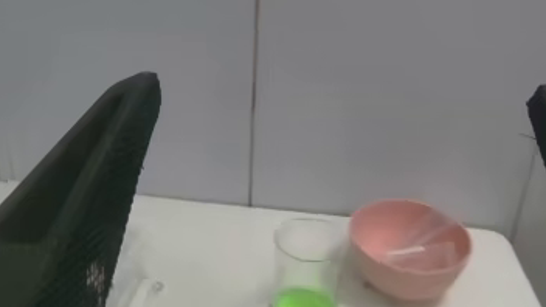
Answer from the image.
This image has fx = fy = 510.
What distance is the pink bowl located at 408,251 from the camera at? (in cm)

66.4 cm.

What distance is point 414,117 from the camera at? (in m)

0.686 m.

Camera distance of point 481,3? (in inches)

23.9 in.

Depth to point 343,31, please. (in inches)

25.4 in.

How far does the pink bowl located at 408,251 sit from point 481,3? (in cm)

33.2 cm.

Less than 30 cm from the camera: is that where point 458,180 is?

No.

